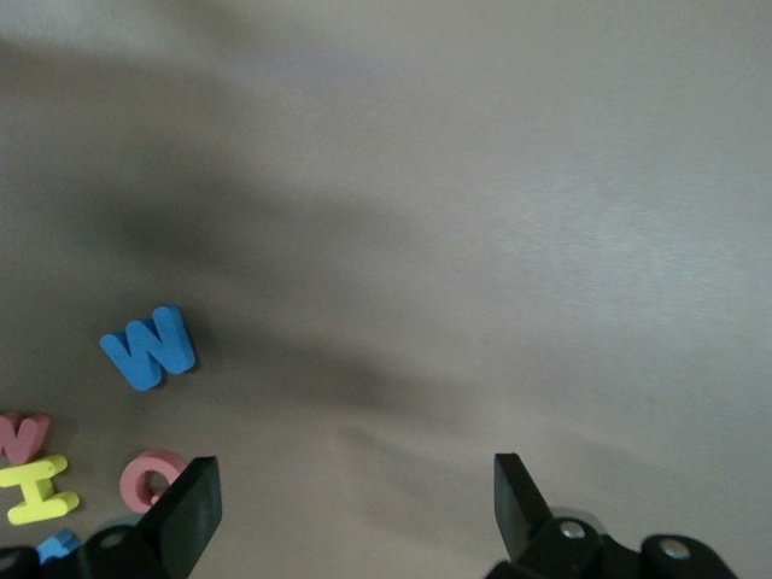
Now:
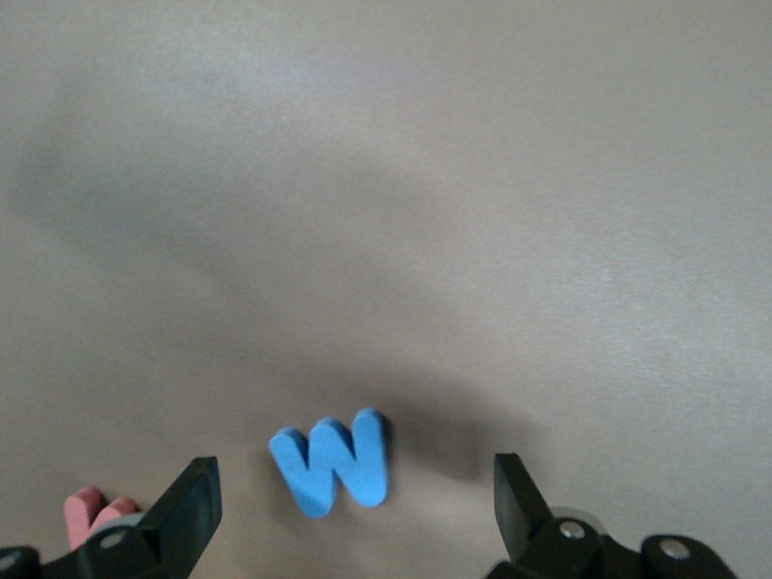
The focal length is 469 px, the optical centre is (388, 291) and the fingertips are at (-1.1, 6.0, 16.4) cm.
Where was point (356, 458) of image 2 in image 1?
[161, 340]
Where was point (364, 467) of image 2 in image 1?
[169, 345]
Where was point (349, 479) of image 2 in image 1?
[160, 356]
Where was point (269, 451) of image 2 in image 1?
[101, 348]
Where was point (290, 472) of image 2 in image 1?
[118, 360]
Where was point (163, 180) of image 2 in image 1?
out of view
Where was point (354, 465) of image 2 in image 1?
[160, 345]
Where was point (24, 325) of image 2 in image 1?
out of view
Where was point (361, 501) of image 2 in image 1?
[171, 370]
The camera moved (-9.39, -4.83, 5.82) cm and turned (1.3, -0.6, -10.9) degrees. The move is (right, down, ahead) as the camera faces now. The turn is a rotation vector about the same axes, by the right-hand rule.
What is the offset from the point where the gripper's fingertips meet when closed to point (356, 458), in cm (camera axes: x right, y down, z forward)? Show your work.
Match in image 1: (161, 340)
Lens distortion: small
Corrected for the turn = (161, 340) rotated by (-1.3, 0.6, 10.9) degrees = (161, 307)
Shift in x = 161 − 356 = -195 px
Pixels from centre = 161 − 388 = -227 px
Depth = (focal length × move right − pixels from centre × move ahead) / shift = (469 × (-9.39) − (-227) × 5.82) / (-195) = (-4403.91 − (-1321.14)) / (-195) = -3082.77 / (-195) = 15.8 cm
Right of the camera = (x − centre x) × depth / focal length = (356 − 388) × 15.8 / 469 = -1.1 cm
Down from the camera = (y − centre y) × depth / focal length = (458 − 291) × 15.8 / 469 = 5.6 cm
From the fingertips = (right, down, depth) − fingertips = (-1.1, 5.6, 15.8) − (-1.1, 6.0, 16.4) = (0.0, -0.4, -0.6) cm
Is that point where the fingertips would close? yes
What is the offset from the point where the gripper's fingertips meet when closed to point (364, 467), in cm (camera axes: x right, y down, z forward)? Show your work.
Match in image 1: (169, 345)
Lens distortion: small
Corrected for the turn = (169, 345) rotated by (-1.3, 0.6, 10.9) degrees = (167, 314)
Shift in x = 167 − 364 = -197 px
Pixels from centre = 167 − 388 = -221 px
Depth = (focal length × move right − pixels from centre × move ahead) / shift = (469 × (-9.39) − (-221) × 5.82) / (-197) = (-4403.91 − (-1286.22)) / (-197) = -3117.69 / (-197) = 15.8 cm
Right of the camera = (x − centre x) × depth / focal length = (364 − 388) × 15.8 / 469 = -0.8 cm
Down from the camera = (y − centre y) × depth / focal length = (467 − 291) × 15.8 / 469 = 5.9 cm
From the fingertips = (right, down, depth) − fingertips = (-0.8, 5.9, 15.8) − (-1.1, 6.0, 16.4) = (0.3, -0.1, -0.6) cm
Is that point where the fingertips would close? yes
